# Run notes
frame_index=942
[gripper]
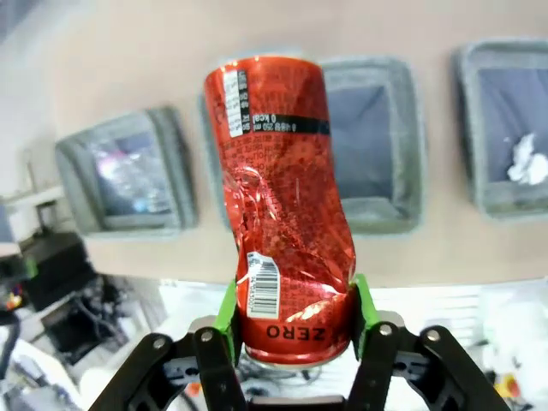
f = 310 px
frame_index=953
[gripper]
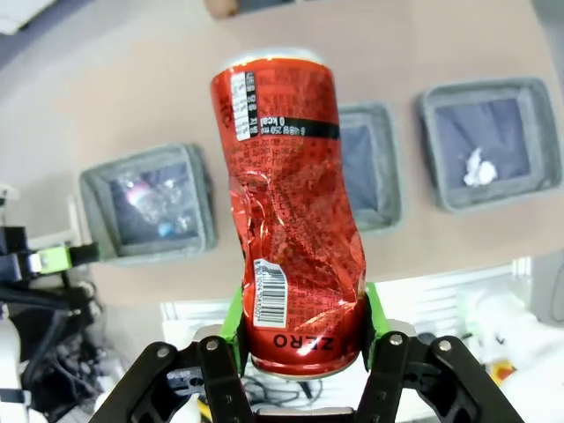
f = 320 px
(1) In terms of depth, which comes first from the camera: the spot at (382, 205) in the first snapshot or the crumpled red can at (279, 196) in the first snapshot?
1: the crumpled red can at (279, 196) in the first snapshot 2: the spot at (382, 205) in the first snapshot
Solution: 1
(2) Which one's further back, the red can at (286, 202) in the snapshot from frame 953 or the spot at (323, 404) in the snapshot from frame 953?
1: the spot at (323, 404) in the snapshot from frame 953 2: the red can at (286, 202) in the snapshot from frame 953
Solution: 1
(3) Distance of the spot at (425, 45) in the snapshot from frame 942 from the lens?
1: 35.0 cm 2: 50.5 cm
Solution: 1
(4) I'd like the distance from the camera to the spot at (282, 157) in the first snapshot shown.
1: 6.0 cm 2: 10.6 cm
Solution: 2
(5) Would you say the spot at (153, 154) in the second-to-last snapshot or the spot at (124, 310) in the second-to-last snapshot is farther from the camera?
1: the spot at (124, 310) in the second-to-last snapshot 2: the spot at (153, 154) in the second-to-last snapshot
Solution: 1
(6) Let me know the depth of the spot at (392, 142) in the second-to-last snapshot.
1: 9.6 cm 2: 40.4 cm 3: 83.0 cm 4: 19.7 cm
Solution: 2
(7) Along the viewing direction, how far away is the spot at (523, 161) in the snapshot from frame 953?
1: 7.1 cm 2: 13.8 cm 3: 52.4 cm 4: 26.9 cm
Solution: 3
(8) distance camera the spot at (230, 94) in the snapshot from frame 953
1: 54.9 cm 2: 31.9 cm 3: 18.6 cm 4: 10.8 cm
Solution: 4
